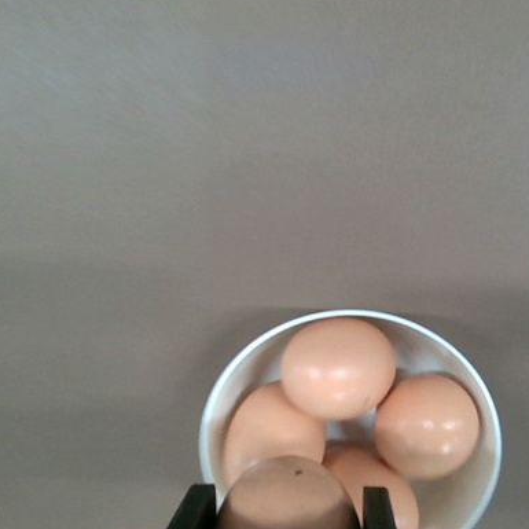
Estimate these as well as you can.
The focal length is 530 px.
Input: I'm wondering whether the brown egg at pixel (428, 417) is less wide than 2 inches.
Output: yes
